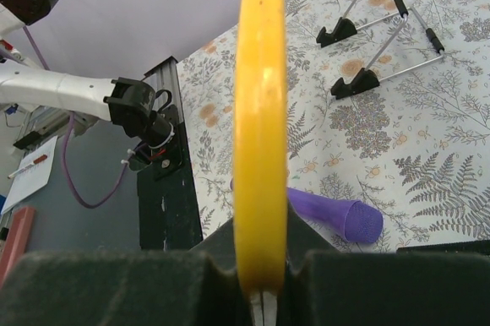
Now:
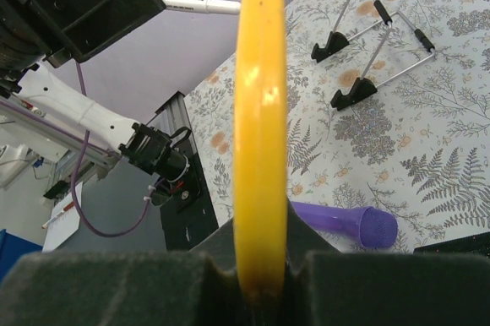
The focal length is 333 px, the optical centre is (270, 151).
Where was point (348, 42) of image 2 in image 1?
[356, 31]
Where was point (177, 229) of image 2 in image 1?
[153, 197]
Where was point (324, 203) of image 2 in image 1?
[310, 190]
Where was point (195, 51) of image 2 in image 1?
[195, 16]
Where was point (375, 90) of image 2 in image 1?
[378, 84]
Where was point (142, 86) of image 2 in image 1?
[134, 45]
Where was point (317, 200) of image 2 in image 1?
[303, 187]
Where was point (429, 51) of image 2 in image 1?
[438, 52]
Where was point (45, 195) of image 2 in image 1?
[15, 144]
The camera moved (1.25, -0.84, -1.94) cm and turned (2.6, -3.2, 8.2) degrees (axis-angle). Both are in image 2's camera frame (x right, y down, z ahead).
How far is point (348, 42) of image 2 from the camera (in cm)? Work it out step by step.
In image 1: (356, 31)
Lens distortion: small
With the camera's turn undone = (356, 31) rotated by (-2.6, 3.2, -8.2) degrees = (357, 34)
Shift in x = 357 − 348 = 9 px, too small to triangulate
Estimated depth ≈ 63.0 cm
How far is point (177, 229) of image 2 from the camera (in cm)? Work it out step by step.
In image 1: (153, 197)
Lens distortion: small
With the camera's turn undone = (153, 197) rotated by (-2.6, 3.2, -8.2) degrees = (181, 226)
Shift in x = 181 − 177 = 4 px, too small to triangulate
Estimated depth ≈ 64.1 cm
